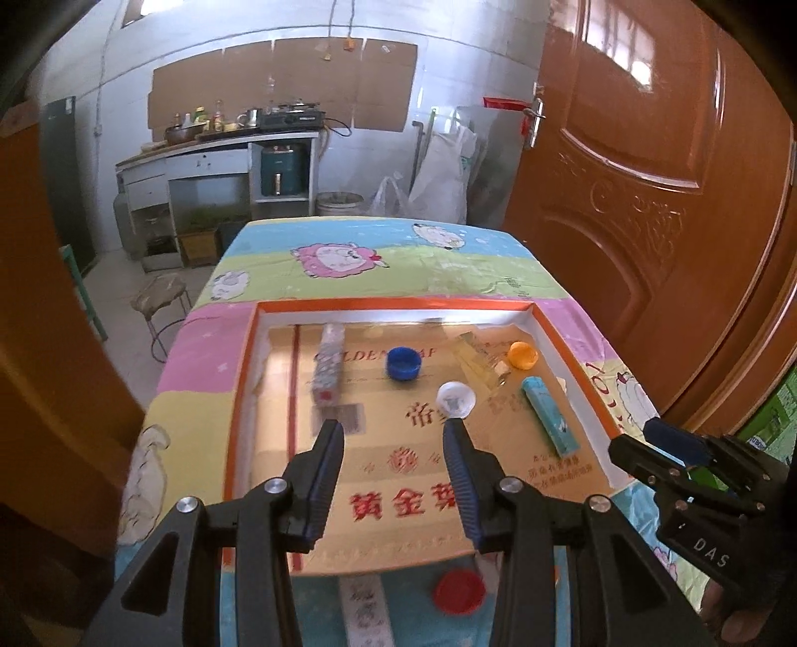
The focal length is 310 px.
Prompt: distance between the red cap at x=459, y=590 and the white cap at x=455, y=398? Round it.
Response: 14 cm

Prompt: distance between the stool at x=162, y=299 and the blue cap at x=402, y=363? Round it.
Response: 108 cm

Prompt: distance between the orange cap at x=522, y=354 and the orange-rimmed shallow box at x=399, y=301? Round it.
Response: 13 cm

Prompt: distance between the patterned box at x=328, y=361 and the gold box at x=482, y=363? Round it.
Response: 13 cm

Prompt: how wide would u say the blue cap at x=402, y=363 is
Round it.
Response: 3 cm

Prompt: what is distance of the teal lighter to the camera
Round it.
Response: 23 cm

